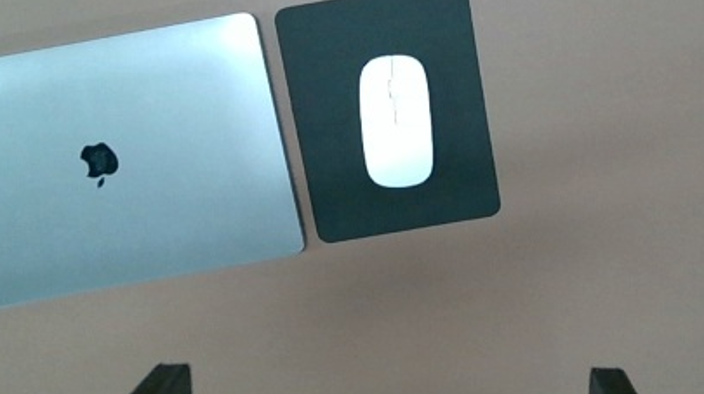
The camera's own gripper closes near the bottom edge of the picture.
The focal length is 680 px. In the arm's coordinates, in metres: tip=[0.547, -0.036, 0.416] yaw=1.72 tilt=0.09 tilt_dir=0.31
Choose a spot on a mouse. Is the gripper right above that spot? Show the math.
Mouse: pixel (397, 125)
Spot straight below the gripper: (415, 114)
Gap right in the picture ≈ -0.015 m
Gap up in the picture ≈ -0.009 m
Picture right, in the arm's axes = (cos(yaw), sin(yaw)) = (cos(1.72), sin(1.72)) = (-0.149, 0.989)
Picture up, in the arm's axes = (-sin(yaw), cos(yaw)) = (-0.989, -0.149)
Move = gap right × picture right + gap up × picture up = -0.015 × (-0.149, 0.989) + (-0.009) × (-0.989, -0.149) = (0.011, -0.013) m
New position = tip + move = (0.547, -0.036) + (0.011, -0.013) = (0.558, -0.049) m
Length of the move = √(0.011² + (-0.013)²) = 0.017 m
Lined up (within 0.02 m)? 0.017 < 0.02, so yes
